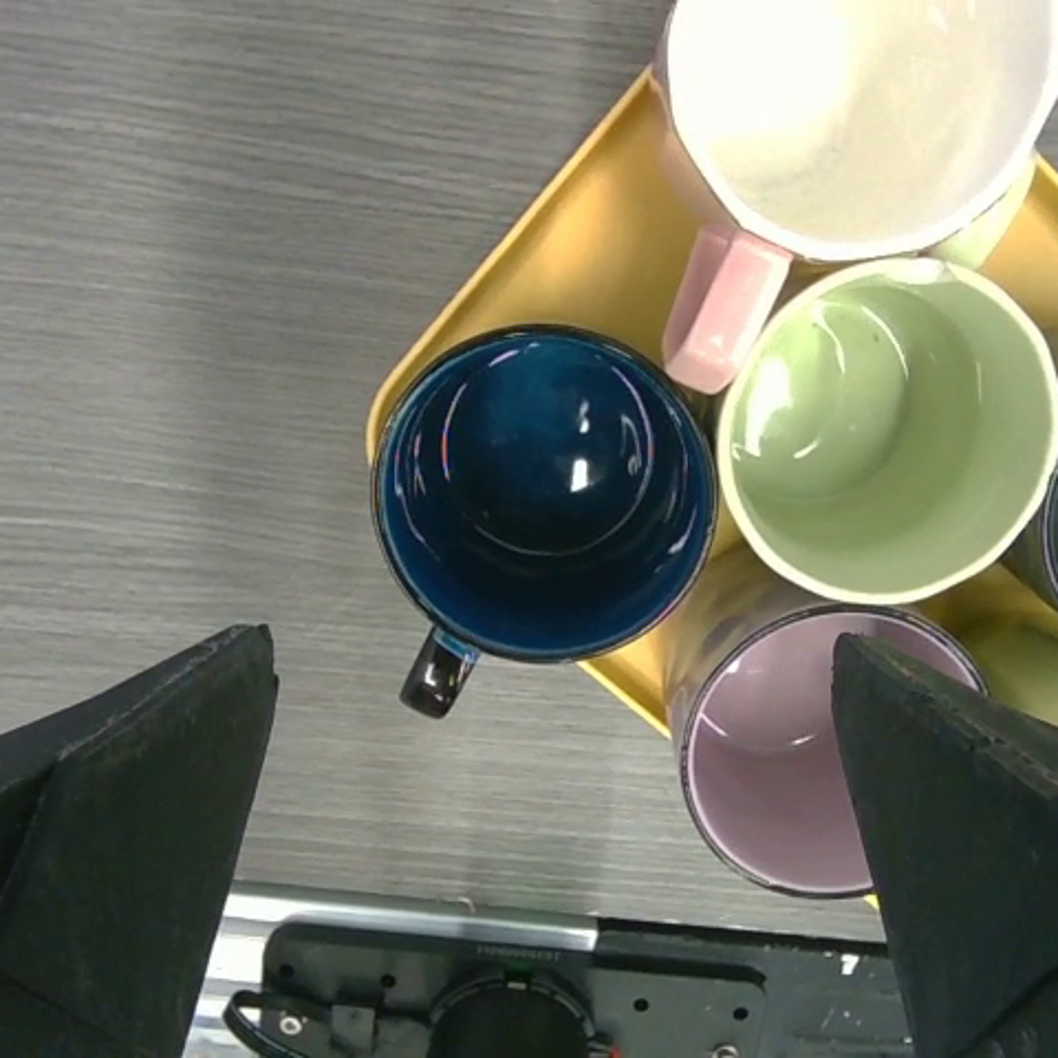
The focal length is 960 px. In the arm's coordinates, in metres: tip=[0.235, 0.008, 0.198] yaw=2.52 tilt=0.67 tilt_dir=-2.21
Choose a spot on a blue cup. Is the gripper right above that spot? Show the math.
Blue cup: pixel (543, 479)
Spot straight below the gripper: (551, 480)
Gap right in the image ~ -0.003 m
Gap up in the image ~ 0.000 m
Image right, in the arm's axes = (cos(yaw), sin(yaw)) = (cos(2.52), sin(2.52)) = (-0.813, 0.582)
Image up, in the arm's axes = (-sin(yaw), cos(yaw)) = (-0.582, -0.813)
Move = gap right * image right + gap up * image up = -0.003 * (-0.813, 0.582) + 0.000 * (-0.582, -0.813) = (0.002, -0.002) m
New position = tip + move = (0.235, 0.008) + (0.002, -0.002) = (0.237, 0.006) m
Distance to move = sqrt(0.002**2 + (-0.002)**2) = 0.003 m
Lined up (within 0.02 m)? 0.003 < 0.02, so yes
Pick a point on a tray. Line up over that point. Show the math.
Tray: pixel (583, 270)
Spot straight below the gripper: (551, 480)
Gap right in the image ~ 0.011 m
Gap up in the image ~ 0.069 m
Image right, in the arm's axes = (cos(yaw), sin(yaw)) = (cos(2.52), sin(2.52)) = (-0.813, 0.582)
Image up, in the arm's axes = (-sin(yaw), cos(yaw)) = (-0.582, -0.813)
Move = gap right * image right + gap up * image up = 0.011 * (-0.813, 0.582) + 0.069 * (-0.582, -0.813) = (-0.049, -0.050) m
New position = tip + move = (0.235, 0.008) + (-0.049, -0.050) = (0.186, -0.042) m
Distance to move = sqrt((-0.049)**2 + (-0.050)**2) = 0.070 m
Lined up before the move (within 0.02 m)? 0.070 >= 0.02, so no
